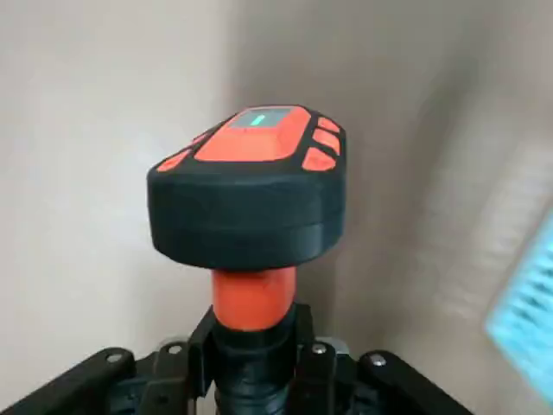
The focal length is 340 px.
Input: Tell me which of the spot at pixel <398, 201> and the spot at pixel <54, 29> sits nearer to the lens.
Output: the spot at pixel <54, 29>
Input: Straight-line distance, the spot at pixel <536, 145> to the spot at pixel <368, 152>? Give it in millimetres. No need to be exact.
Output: ~189 millimetres
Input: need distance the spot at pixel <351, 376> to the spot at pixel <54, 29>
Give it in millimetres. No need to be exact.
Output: ~358 millimetres
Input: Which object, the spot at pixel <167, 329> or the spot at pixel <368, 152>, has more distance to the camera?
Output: the spot at pixel <167, 329>
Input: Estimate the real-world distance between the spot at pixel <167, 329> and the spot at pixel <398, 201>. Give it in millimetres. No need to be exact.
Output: ~314 millimetres
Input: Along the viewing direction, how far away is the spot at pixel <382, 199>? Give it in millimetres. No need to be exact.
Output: ~372 millimetres
